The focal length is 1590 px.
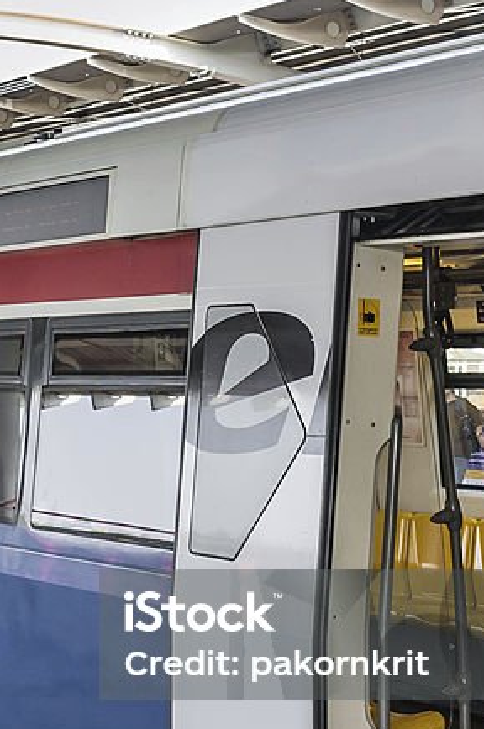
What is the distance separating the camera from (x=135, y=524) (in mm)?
6404

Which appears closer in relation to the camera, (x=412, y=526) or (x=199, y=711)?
(x=199, y=711)

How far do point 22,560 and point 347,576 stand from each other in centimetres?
200

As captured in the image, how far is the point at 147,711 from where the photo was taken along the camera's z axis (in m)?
6.19

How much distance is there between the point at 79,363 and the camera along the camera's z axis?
6.85 m

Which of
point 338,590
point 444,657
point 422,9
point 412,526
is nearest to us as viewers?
point 338,590

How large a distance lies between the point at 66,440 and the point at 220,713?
156cm

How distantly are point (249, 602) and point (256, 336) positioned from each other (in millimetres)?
960

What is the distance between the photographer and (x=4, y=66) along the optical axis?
8093 mm

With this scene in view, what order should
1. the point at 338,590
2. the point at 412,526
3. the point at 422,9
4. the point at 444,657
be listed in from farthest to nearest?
the point at 412,526 > the point at 444,657 > the point at 422,9 > the point at 338,590

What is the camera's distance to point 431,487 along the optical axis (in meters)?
9.35

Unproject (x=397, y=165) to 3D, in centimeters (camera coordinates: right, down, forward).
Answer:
(52, -67, 533)

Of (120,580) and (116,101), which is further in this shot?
(116,101)

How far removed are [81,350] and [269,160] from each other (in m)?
1.44

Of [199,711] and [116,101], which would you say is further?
[116,101]

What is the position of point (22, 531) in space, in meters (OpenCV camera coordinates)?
(-0.97, 0.74, 7.04)

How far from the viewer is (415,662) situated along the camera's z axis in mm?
7037

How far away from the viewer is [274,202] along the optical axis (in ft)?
19.1

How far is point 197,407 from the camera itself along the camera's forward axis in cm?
607

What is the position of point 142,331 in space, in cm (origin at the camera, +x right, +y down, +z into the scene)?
(-41, -13, 653)

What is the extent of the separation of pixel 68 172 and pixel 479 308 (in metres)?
2.98

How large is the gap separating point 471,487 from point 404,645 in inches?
80.2

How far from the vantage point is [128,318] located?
6.61 metres
